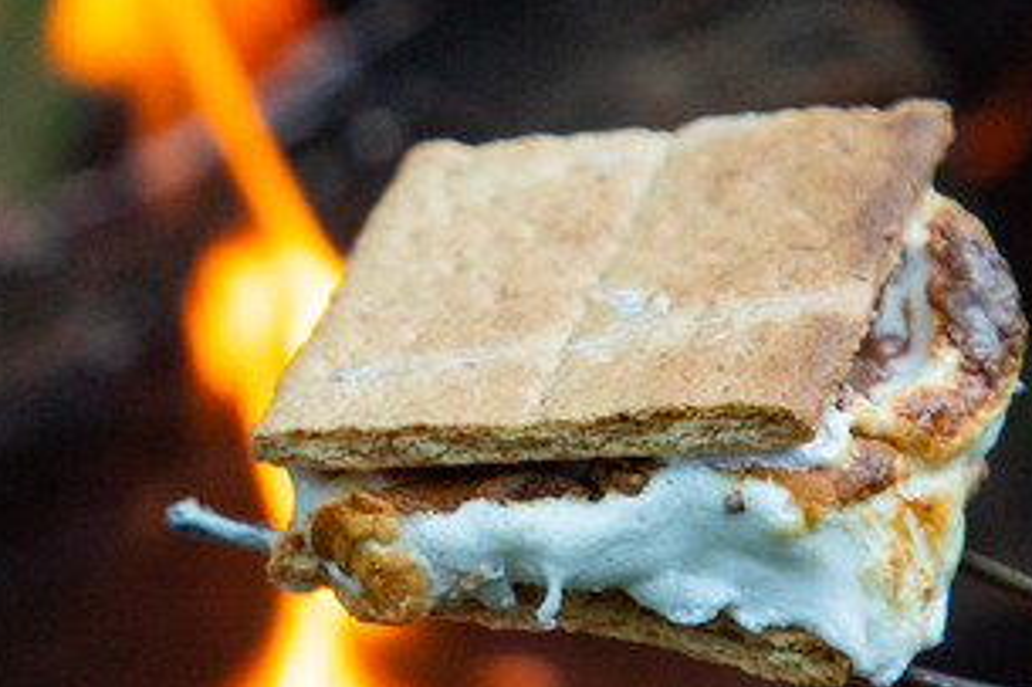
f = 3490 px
Operator: distance from camera to the melted marshmallow oozing? I need it in mm. Reply in plain English.
Robot: Approximately 303 mm.
Operator: How far into the scene is the top graham cracker at (610, 292), counting from the camera? I need it in mm. Reply in plain English.
Robot: Roughly 311 mm from the viewpoint.
Operator: Is the point at (945, 367) more distant from the camera than 700 mm? Yes or no?
Robot: no
